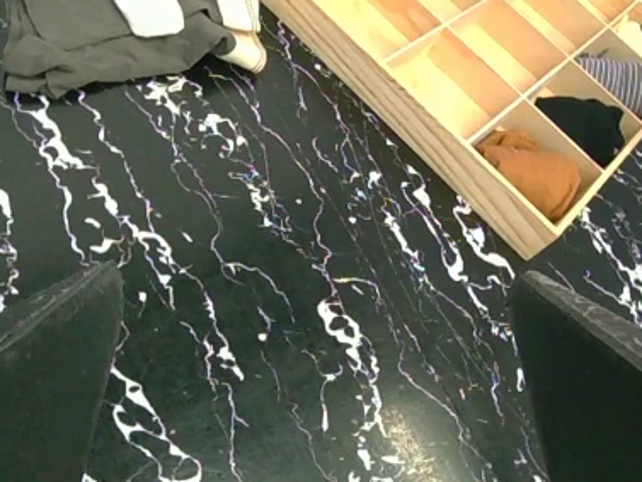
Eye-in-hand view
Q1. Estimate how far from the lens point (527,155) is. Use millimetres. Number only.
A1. 610

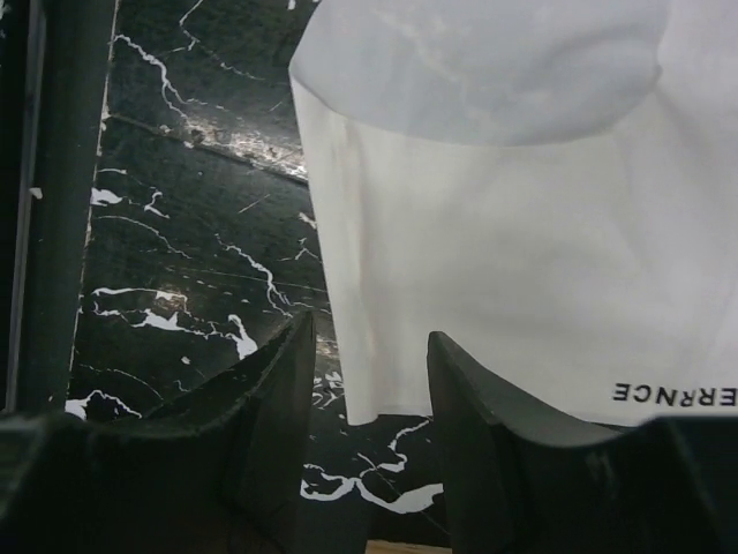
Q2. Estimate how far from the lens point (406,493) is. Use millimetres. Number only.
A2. 208

